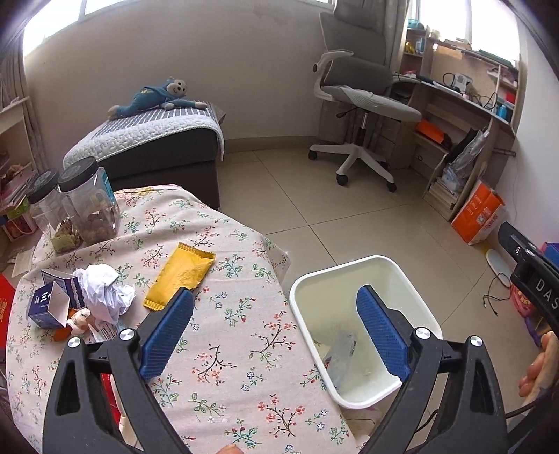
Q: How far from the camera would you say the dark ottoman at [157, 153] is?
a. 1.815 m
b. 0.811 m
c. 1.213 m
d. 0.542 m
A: d
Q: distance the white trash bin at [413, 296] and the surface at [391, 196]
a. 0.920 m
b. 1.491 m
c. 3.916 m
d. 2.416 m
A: a
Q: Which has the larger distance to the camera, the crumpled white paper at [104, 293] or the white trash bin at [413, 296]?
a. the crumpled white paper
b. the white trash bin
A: b
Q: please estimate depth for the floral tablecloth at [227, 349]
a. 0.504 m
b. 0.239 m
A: b
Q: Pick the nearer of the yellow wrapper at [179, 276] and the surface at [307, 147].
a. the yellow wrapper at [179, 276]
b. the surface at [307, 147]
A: a
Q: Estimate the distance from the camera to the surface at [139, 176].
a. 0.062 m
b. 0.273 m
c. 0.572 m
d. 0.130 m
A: c
